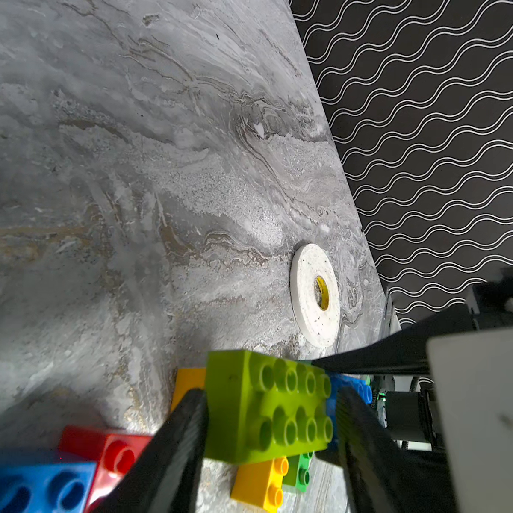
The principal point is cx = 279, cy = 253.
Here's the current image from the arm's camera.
Give the coordinates of the white tape roll relative to where the fingertips meet when the gripper is closed, in cm, camera axes x forward, y right, z up.
Answer:
26.1, 4.8, 0.3
